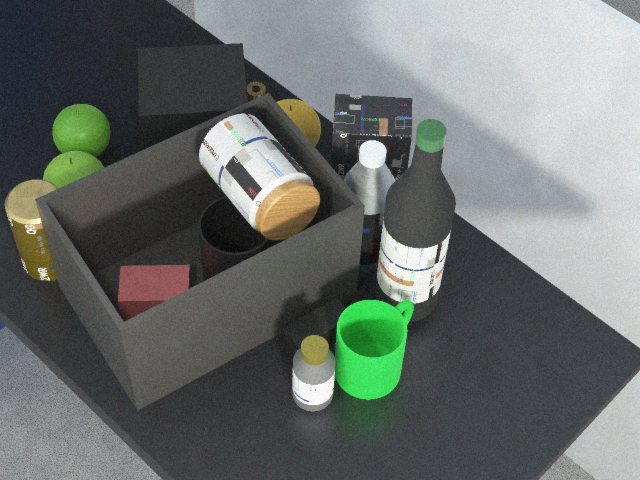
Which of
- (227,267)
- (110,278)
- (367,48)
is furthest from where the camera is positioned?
(367,48)

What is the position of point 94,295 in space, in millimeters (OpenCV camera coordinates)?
(-235, 58, 1214)

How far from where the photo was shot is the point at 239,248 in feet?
4.69

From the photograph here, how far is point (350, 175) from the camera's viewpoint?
4.350 ft

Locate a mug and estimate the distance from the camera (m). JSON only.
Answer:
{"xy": [371, 339], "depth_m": 1.363}

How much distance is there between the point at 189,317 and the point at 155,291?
0.13 meters

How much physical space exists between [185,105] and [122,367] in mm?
370

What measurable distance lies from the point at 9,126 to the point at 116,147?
0.492 feet

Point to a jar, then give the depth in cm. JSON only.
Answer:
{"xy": [259, 177], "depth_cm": 125.8}

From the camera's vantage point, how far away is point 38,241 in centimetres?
134.1

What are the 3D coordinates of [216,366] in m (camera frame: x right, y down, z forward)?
(-0.120, 0.146, 1.344)

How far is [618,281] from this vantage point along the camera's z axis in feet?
6.09

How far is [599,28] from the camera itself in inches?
61.45

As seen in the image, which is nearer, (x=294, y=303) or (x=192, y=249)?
(x=294, y=303)

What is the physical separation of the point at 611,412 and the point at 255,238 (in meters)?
0.97

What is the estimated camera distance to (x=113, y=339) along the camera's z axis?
123.4cm

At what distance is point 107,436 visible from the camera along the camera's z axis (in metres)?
2.30

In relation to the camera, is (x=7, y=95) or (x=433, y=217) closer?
(x=433, y=217)

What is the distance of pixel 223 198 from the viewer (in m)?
1.34
